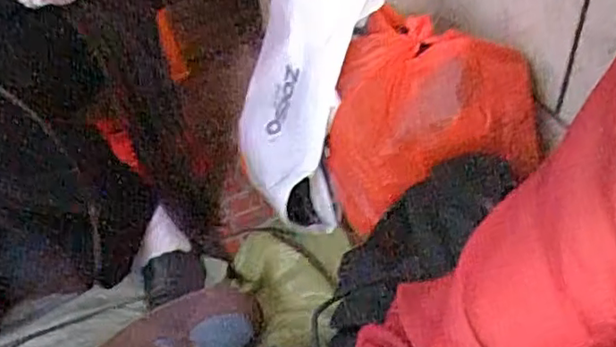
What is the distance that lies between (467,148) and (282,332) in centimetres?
33.6

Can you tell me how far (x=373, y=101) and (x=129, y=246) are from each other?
38.0 centimetres

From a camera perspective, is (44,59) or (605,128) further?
(44,59)

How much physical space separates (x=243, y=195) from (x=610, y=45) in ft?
1.805

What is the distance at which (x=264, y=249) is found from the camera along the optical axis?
2.960 ft

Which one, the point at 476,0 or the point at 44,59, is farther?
the point at 476,0

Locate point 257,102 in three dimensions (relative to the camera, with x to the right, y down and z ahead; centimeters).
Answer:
(-7.5, -10.3, 92.1)

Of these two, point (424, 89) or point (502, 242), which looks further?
point (424, 89)

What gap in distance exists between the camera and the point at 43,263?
0.824 m

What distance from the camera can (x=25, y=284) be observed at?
83.0cm

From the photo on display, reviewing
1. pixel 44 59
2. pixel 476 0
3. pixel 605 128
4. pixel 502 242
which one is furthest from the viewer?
pixel 476 0

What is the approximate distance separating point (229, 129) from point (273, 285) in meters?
0.288

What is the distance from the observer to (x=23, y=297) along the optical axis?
2.749 feet

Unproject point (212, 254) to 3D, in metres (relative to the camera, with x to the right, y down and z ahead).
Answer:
(-0.142, 0.120, 0.927)

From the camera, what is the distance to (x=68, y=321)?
858 millimetres

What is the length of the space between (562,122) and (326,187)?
328mm

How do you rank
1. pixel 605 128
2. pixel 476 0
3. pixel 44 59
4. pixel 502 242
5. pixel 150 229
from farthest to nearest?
pixel 476 0 > pixel 150 229 > pixel 44 59 > pixel 502 242 > pixel 605 128

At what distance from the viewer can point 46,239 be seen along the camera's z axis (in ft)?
2.628

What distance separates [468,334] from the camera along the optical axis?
0.290m

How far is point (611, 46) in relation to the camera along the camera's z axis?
0.744 m

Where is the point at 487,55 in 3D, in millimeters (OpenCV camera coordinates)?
(222, -146, 784)

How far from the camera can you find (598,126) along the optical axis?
0.232 meters

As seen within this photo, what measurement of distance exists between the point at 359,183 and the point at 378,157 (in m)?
0.075
